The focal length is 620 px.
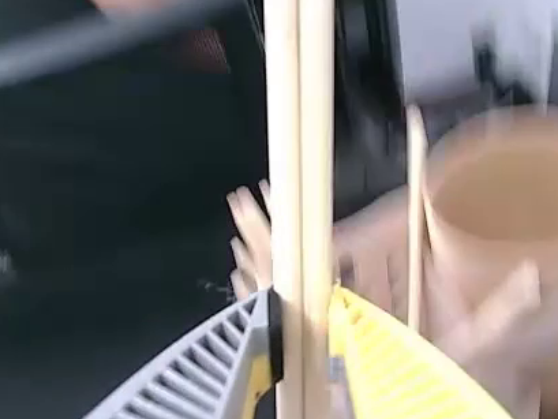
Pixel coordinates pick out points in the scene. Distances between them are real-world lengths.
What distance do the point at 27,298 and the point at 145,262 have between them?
0.097m

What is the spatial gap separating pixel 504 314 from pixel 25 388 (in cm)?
35.3

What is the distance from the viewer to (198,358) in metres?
0.106

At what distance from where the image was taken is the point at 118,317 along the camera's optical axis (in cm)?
48.6

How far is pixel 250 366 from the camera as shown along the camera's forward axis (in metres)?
0.109

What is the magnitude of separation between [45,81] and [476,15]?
1.612 metres

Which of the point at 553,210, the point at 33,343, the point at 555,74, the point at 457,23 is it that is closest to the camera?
the point at 553,210

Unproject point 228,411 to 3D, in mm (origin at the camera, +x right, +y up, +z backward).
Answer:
(-8, -30, -95)

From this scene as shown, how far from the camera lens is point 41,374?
457 millimetres

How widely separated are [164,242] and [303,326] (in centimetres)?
42.8

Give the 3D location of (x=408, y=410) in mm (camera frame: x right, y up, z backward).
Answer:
(19, -30, -92)

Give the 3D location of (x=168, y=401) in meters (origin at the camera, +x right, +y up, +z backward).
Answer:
(-0.016, -0.028, -0.094)

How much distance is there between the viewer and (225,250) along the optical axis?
0.521 meters

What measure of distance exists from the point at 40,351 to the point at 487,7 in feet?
5.610

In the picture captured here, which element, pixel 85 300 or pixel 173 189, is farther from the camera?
pixel 173 189

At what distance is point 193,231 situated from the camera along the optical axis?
0.548 meters

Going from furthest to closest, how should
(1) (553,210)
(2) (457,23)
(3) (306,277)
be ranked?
(2) (457,23)
(1) (553,210)
(3) (306,277)

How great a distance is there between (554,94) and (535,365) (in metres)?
1.519

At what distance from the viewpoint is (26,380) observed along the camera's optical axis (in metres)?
0.456

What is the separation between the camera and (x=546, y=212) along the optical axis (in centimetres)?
26.7

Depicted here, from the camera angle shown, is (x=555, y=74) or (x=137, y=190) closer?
(x=137, y=190)

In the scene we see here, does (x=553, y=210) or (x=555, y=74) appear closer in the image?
(x=553, y=210)

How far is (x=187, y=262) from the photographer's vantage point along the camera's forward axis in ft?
1.698
